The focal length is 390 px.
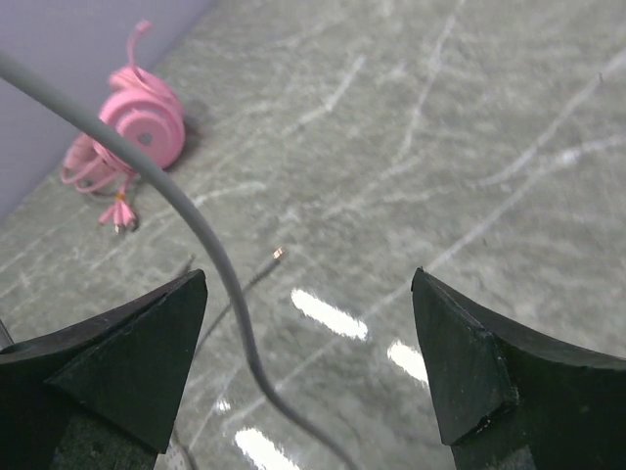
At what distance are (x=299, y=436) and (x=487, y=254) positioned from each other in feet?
0.643

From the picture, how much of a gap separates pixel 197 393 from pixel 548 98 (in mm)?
413

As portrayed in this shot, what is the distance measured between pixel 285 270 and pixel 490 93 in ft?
0.885

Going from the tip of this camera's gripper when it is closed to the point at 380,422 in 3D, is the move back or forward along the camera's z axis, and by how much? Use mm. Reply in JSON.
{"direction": "forward", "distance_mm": 113}

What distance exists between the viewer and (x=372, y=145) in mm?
407

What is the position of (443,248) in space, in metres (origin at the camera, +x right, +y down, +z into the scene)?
(0.100, 0.012, 0.313)

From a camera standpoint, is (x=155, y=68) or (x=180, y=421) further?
(x=155, y=68)

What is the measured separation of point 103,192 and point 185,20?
437mm

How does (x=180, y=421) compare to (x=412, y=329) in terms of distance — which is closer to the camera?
(x=412, y=329)

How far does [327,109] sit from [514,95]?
20.7 centimetres

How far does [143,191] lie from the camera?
527 mm

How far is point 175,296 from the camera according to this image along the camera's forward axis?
120mm

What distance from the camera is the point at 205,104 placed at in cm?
59.2

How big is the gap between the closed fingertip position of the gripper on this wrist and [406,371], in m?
0.162

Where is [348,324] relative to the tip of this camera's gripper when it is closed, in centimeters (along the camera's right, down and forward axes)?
(2.8, 5.5, 16.0)

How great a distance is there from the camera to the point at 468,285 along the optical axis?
29.0 cm

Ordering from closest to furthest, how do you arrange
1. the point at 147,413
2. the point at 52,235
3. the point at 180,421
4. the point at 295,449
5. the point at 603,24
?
the point at 147,413 < the point at 295,449 < the point at 180,421 < the point at 603,24 < the point at 52,235

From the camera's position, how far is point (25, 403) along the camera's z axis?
61 millimetres

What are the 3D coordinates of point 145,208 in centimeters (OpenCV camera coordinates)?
(-23.1, -3.3, 50.5)

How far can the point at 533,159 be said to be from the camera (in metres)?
0.326

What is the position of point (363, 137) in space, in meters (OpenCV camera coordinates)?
(0.047, -0.104, 0.419)

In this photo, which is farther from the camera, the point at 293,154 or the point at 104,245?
the point at 104,245

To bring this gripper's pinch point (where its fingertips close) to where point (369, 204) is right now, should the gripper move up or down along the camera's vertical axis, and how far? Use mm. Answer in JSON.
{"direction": "up", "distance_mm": 46}

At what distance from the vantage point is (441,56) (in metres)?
0.442

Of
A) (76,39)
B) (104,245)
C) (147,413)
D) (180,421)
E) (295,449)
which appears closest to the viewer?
(147,413)

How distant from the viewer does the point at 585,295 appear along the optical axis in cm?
25.6

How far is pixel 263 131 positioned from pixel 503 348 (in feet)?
1.504
